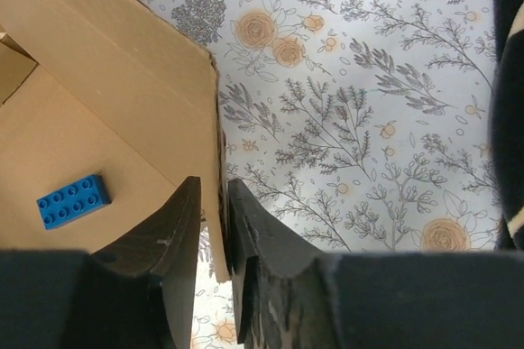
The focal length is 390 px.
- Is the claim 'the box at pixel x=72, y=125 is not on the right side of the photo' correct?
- Yes
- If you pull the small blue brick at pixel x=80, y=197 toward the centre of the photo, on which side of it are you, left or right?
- Right
